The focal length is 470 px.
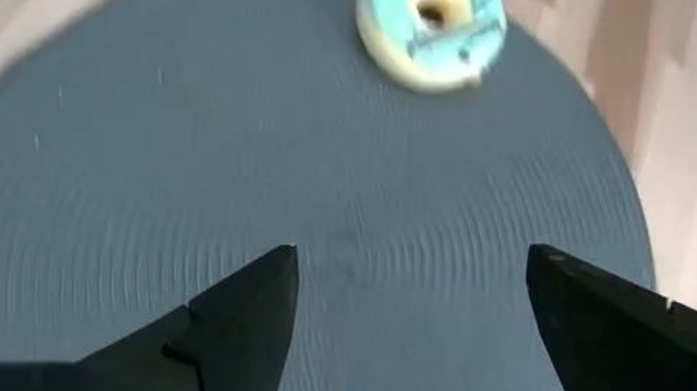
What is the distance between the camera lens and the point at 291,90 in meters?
0.264

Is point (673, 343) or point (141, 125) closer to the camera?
point (673, 343)

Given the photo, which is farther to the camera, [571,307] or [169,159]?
[169,159]

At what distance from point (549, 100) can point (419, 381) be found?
0.621ft

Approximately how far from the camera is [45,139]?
237 mm

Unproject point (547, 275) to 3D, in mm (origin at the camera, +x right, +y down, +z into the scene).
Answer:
(40, 16, 92)

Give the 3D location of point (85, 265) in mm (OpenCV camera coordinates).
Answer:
(-124, 33, 227)

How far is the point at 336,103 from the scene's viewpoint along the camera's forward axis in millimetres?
266

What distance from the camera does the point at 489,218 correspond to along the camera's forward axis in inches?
10.38

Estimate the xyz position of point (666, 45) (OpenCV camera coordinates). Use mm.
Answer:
(231, -109, 319)

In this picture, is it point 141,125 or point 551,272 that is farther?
point 141,125

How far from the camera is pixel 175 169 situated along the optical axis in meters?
0.244

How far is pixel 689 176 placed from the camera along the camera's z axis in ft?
0.965

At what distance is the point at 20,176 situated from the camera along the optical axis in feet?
0.760

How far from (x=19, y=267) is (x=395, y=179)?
0.615 feet

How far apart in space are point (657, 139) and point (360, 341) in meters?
0.237

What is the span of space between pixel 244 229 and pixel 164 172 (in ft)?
0.166

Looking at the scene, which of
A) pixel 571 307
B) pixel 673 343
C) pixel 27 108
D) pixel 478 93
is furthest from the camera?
pixel 478 93

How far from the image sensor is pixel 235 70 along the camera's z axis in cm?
26.2

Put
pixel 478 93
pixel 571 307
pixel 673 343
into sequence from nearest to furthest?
pixel 673 343, pixel 571 307, pixel 478 93

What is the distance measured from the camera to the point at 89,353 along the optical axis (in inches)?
8.61

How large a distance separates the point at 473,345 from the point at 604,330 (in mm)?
183

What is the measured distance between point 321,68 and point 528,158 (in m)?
0.136
